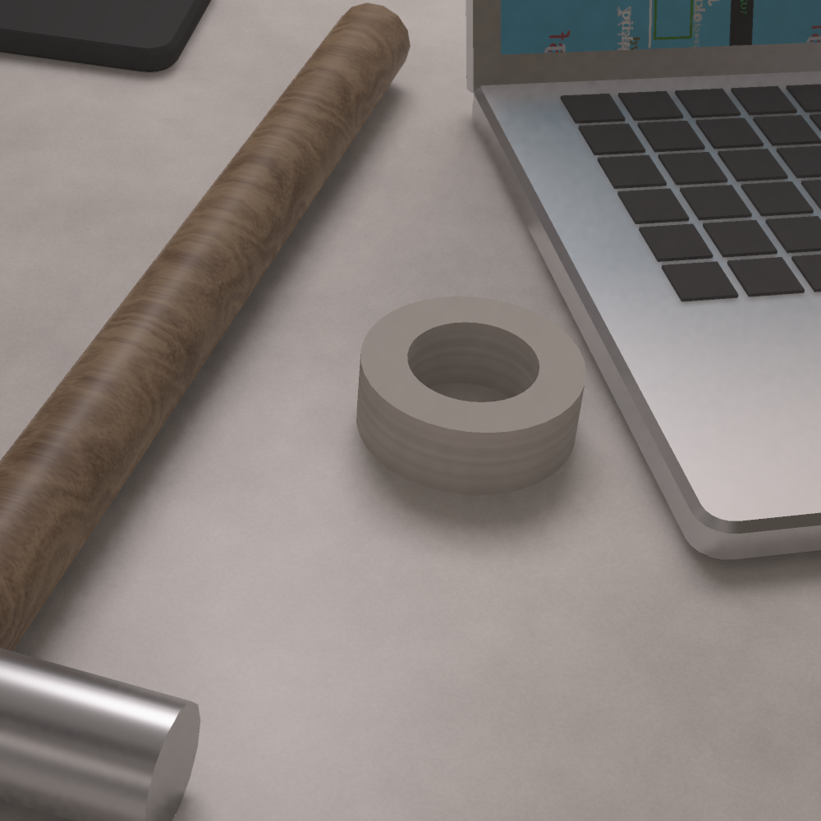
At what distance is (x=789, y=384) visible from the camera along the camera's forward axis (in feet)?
1.41

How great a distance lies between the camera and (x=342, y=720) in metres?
0.35

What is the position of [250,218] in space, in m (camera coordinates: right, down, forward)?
(-0.042, -0.050, 0.451)

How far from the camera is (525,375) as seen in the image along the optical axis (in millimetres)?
430

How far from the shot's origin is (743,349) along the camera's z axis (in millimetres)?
442

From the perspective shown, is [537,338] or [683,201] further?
[683,201]

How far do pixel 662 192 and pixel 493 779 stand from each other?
21.4cm

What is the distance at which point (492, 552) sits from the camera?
0.39 metres

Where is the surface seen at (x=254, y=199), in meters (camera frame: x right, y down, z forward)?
(-0.041, -0.056, 0.457)

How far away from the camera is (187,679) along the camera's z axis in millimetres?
356

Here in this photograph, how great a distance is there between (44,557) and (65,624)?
1.9 cm

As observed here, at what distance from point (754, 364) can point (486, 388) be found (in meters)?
0.07

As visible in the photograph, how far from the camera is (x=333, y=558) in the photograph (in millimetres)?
387

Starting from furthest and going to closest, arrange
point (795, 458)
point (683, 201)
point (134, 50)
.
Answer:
point (134, 50), point (683, 201), point (795, 458)

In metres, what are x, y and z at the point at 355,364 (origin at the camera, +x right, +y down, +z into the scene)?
(-0.014, -0.012, 0.444)

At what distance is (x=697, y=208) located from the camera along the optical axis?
492 mm

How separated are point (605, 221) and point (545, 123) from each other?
5.6 centimetres

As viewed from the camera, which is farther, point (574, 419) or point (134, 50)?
point (134, 50)

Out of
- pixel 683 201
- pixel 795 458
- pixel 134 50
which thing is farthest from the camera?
pixel 134 50

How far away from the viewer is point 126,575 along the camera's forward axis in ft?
1.24

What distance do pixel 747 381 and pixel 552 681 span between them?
108mm

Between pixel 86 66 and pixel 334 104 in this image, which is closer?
pixel 334 104

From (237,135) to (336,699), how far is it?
23.0 centimetres
